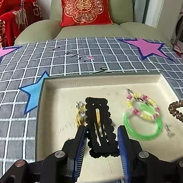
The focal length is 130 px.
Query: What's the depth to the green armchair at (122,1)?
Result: Around 100.5 cm.
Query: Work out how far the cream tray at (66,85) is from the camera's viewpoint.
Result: Around 29.4 cm.
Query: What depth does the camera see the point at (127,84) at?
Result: Around 31.7 cm.
